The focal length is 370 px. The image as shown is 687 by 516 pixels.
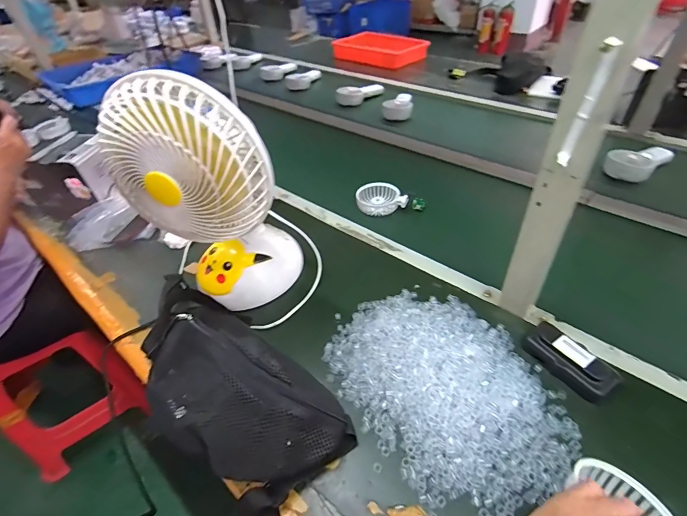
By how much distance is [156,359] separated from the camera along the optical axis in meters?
0.492

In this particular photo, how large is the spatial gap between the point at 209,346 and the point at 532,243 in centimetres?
41.7

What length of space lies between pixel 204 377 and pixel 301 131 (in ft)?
3.001

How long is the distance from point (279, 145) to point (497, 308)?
89.4cm

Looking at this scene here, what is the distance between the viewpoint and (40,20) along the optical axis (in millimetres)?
1830

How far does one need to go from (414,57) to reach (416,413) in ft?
4.873

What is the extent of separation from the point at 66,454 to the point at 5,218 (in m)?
0.739

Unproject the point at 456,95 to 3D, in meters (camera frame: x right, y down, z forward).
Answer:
(0.367, -0.525, 1.213)

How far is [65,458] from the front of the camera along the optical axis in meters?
1.072

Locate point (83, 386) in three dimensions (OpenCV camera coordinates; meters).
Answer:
(-0.762, 0.377, 1.099)

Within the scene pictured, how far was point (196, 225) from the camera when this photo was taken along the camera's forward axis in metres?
0.471

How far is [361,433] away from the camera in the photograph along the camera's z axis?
43.6 cm

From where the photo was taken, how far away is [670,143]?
0.913 metres

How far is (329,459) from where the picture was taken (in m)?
0.409

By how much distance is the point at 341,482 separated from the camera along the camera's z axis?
40.3cm

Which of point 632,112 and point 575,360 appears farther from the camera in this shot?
point 632,112

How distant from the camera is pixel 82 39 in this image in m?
1.954

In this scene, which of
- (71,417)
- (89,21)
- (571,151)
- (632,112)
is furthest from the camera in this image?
(89,21)

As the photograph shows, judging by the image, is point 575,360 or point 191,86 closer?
point 191,86

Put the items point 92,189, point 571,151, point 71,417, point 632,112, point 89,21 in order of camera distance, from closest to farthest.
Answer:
point 571,151 → point 92,189 → point 632,112 → point 71,417 → point 89,21

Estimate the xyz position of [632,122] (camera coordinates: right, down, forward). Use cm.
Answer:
(74.3, -34.6, 96.2)

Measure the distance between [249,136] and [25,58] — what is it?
2.095m

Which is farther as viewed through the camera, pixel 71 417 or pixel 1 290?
pixel 71 417
